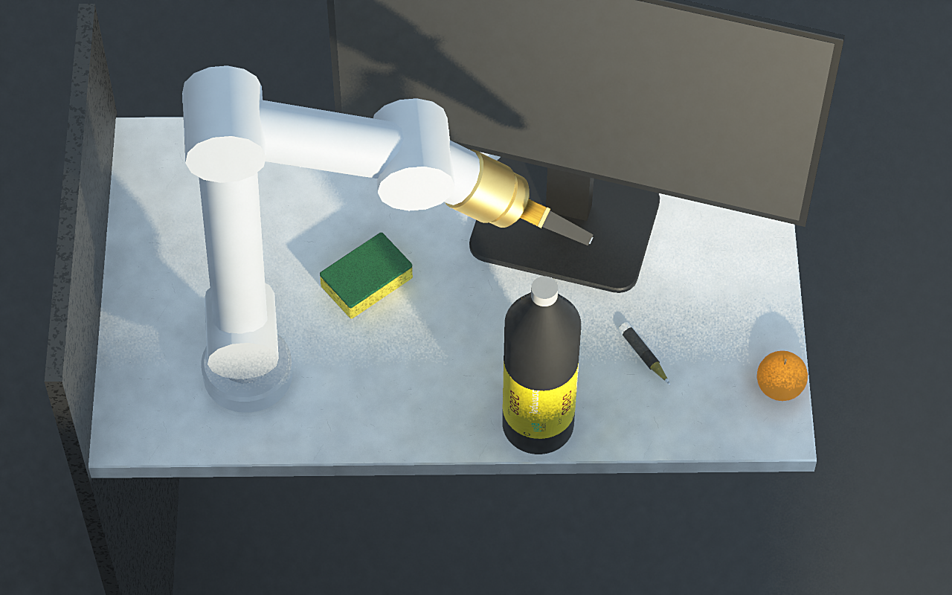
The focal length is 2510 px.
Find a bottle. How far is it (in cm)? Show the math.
Location: (541, 369)
Opposite edges: (503, 364), (577, 366)
Span in the image = √((577 - 503)² + (366 - 364)²) = 74 px
Actual span ≈ 8.6 cm
Depth = focal length · actual span / span in the image = 2510 · 8.6 / 74 = 291.7 cm
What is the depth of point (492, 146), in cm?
311.2
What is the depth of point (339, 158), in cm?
269.1
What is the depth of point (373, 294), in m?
3.134
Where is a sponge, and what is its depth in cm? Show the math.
Location: (366, 275)
Opposite edges: (331, 298), (400, 251)
Span in the image = √((400 - 331)² + (298 - 251)²) = 83 px
Actual span ≈ 10.6 cm
Depth = focal length · actual span / span in the image = 2510 · 10.6 / 83 = 320.6 cm
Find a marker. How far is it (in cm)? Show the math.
Location: (642, 349)
Opposite edges: (621, 324), (670, 384)
Span in the image = √((670 - 621)² + (384 - 324)²) = 77 px
Actual span ≈ 9.9 cm
Depth = focal length · actual span / span in the image = 2510 · 9.9 / 77 = 322.7 cm
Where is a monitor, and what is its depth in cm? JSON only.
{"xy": [602, 111], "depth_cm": 298.7}
